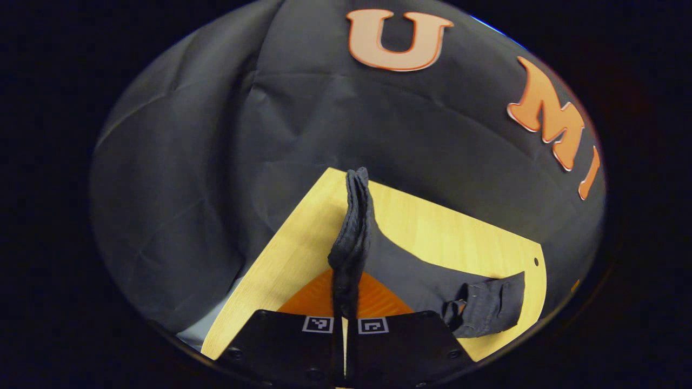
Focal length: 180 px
(1) At what distance from the camera does pixel 290,309 appear (inches)?
Solution: 2.9 inches
(2) In this picture, how far from the camera is pixel 317,309 (inches)?
Solution: 3.0 inches
(3) So how far away from us is pixel 308,301 in this picture (inches)?
Solution: 3.3 inches
